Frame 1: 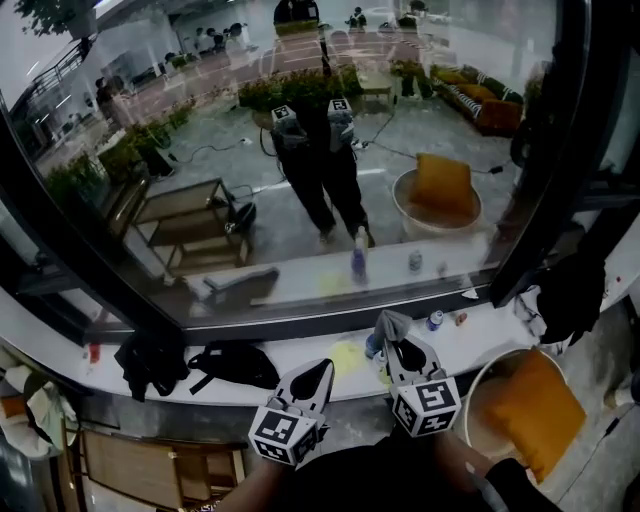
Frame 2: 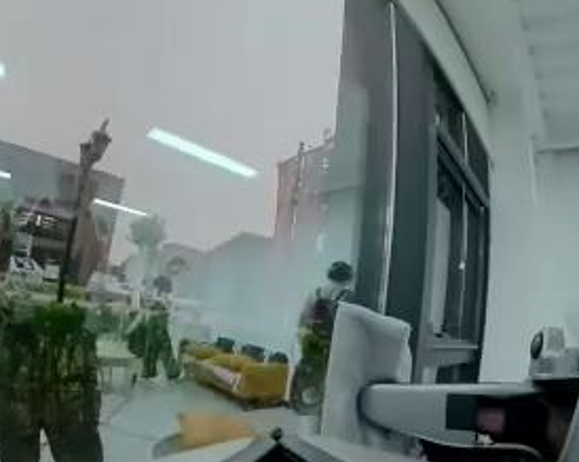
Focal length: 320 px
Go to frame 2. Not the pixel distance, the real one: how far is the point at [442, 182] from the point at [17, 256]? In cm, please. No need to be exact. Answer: 139 centimetres
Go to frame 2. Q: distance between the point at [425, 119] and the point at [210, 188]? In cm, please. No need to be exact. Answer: 73 centimetres
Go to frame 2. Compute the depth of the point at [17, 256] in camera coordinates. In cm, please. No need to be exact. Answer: 48 centimetres
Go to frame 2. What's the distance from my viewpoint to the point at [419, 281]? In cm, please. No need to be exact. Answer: 86 centimetres
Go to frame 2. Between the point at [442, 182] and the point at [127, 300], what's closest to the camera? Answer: the point at [127, 300]
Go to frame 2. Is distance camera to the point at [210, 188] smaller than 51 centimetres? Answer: no
